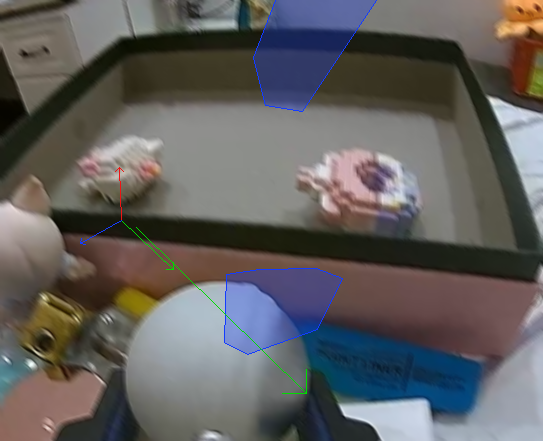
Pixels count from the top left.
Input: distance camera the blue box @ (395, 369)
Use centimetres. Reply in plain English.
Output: Along the camera's viewing axis, the blue box @ (395, 369) is 16.6 centimetres out.
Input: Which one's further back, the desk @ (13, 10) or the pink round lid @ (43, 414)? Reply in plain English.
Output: Ranking the desk @ (13, 10) and the pink round lid @ (43, 414) by depth, the farther comes out as the desk.
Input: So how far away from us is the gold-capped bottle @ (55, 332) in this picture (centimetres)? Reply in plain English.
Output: Seen from the camera, the gold-capped bottle @ (55, 332) lies at a depth of 12.9 centimetres.
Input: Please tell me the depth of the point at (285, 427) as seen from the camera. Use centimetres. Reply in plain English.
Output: The camera sees the point at (285, 427) at a depth of 8.9 centimetres.
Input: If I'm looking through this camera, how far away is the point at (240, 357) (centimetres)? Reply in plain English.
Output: In this image, the depth of the point at (240, 357) is roughly 8.4 centimetres.
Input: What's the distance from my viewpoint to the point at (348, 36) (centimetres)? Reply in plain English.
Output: The distance between the lens and the point at (348, 36) is 33.0 centimetres.
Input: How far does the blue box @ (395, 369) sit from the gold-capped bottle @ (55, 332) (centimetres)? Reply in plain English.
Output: In the real scene, the gold-capped bottle @ (55, 332) and the blue box @ (395, 369) are separated by 12.3 centimetres, point to point.
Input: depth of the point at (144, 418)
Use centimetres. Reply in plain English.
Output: The point at (144, 418) is at a depth of 8.1 centimetres.
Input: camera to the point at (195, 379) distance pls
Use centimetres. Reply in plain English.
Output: Seen from the camera, the point at (195, 379) lies at a depth of 8.0 centimetres.
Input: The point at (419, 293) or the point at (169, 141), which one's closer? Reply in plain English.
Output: In the comparison between the point at (169, 141) and the point at (419, 293), the closer to the camera is the point at (419, 293).
